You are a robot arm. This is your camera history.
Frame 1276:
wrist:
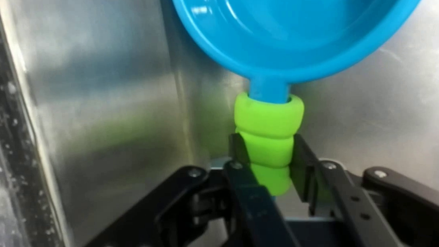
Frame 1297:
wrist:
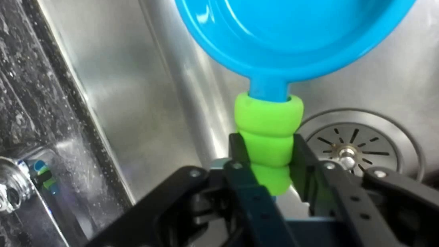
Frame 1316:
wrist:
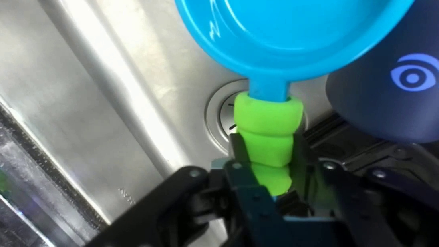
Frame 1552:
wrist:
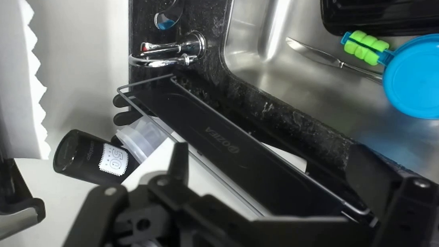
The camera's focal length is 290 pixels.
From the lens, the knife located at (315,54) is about 574 mm away.
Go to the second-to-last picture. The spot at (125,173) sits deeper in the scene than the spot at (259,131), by 197 mm.
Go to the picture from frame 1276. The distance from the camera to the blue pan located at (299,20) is 170 mm.
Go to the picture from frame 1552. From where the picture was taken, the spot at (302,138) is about 427 mm away.
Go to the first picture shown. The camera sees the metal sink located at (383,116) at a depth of 175 mm.
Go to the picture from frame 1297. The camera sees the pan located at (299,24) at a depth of 172 mm.
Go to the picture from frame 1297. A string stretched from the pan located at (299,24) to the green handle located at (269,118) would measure 64 mm.
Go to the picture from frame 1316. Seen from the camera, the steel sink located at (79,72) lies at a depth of 310 mm.
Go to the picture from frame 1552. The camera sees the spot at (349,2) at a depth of 474 mm.
